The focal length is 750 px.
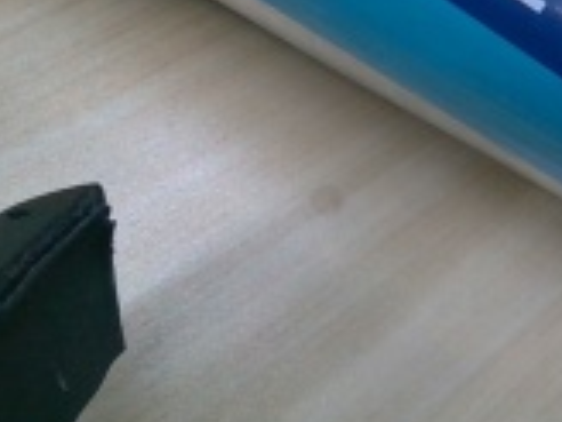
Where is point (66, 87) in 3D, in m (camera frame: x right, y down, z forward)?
(-0.038, -0.023, 0.140)

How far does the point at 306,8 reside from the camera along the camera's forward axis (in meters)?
0.12

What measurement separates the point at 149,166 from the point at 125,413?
4.3 cm

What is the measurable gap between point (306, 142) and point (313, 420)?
52 mm

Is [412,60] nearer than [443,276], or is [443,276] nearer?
[412,60]

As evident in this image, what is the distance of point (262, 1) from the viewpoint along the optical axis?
12.4 cm

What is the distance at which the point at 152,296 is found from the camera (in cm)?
13.2

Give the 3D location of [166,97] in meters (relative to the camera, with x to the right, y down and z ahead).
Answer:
(-0.021, -0.022, 0.143)

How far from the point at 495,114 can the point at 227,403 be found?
6.5 cm

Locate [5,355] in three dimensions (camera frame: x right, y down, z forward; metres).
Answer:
(-0.025, 0.013, 0.072)

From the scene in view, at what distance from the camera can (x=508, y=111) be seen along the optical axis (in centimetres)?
11.3

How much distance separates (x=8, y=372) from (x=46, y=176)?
0.07 m

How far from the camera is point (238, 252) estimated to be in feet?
0.45

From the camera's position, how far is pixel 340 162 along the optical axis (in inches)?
5.75

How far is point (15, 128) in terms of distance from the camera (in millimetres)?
136

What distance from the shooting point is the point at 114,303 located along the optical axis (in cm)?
9.9

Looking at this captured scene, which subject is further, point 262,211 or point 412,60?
point 262,211

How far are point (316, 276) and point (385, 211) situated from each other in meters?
0.02

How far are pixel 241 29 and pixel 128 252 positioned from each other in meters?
0.05

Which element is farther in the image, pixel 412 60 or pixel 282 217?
pixel 282 217

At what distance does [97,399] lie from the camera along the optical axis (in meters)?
0.12
